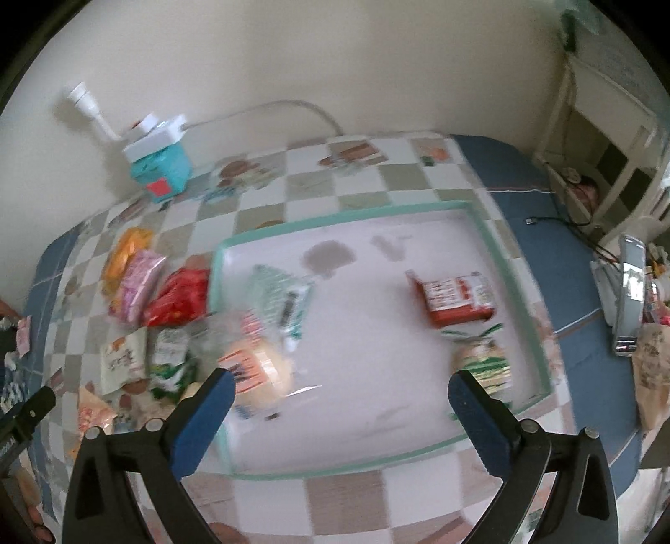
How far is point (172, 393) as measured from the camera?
188 mm

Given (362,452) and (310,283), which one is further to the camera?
(310,283)

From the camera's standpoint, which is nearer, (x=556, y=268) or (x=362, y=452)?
(x=362, y=452)

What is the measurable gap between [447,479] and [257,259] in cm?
28.8

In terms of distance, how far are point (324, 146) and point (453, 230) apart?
243 mm

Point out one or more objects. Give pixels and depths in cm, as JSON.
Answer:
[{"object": "red boxy biscuit pack", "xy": [459, 297], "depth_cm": 21.2}, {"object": "green-and-white flat sachet", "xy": [285, 301], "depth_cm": 21.6}]

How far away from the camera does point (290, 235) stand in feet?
0.873

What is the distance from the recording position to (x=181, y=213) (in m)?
0.324

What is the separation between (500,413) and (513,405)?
0.560ft

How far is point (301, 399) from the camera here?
20.5 centimetres

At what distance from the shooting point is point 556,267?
25.3cm

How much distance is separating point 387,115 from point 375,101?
1.43 inches

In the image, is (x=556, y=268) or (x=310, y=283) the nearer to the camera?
(x=310, y=283)

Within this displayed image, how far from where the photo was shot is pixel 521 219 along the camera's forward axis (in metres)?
0.289

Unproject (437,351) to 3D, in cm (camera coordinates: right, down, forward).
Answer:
(8.8, 5.1, 21.7)

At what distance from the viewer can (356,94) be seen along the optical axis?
319 mm

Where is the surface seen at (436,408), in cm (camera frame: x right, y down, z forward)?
(8.4, 9.8, 19.5)

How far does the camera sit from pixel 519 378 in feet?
0.640
